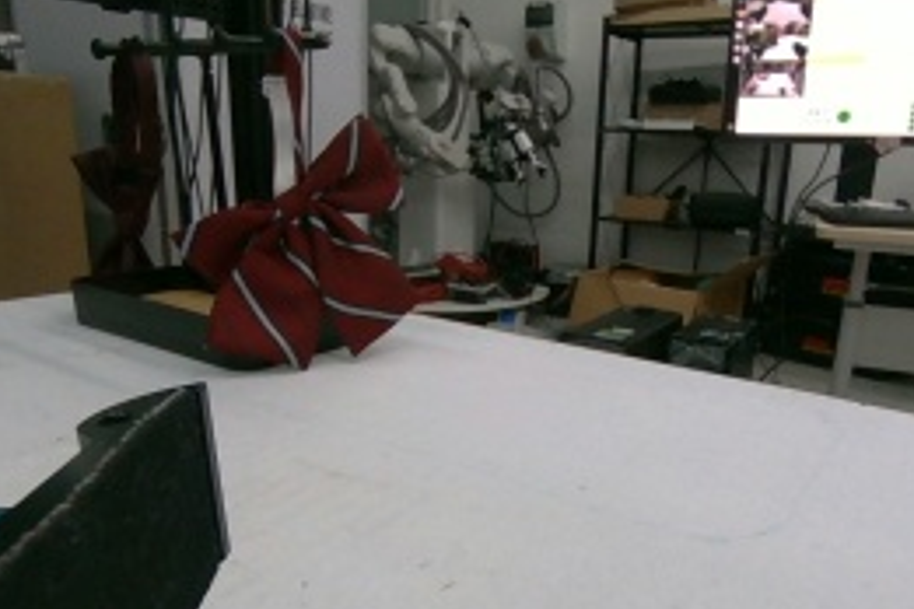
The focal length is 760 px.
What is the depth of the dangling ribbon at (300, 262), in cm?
43.4
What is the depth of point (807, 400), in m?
0.424
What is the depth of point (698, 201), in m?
3.002
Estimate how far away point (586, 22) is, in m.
3.276
